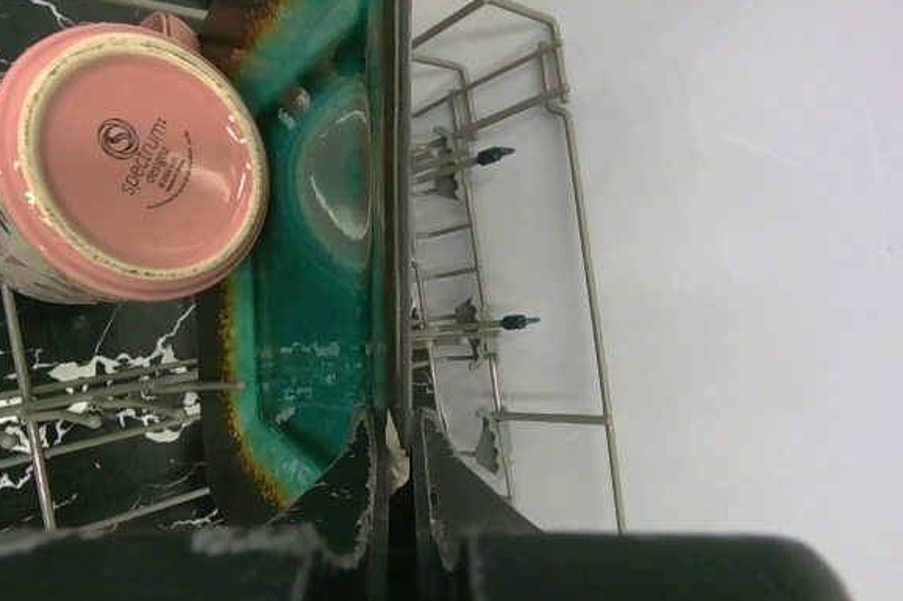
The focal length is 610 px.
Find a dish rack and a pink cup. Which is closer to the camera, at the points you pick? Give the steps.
Dish rack: pixel (5, 419), depth ≈ 29.2 cm
Pink cup: pixel (113, 167), depth ≈ 18.2 cm
Compare the depths: 18.2 < 29.2
Closer to the camera: pink cup
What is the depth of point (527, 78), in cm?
34.3
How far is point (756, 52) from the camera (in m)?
0.260
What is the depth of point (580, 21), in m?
0.313
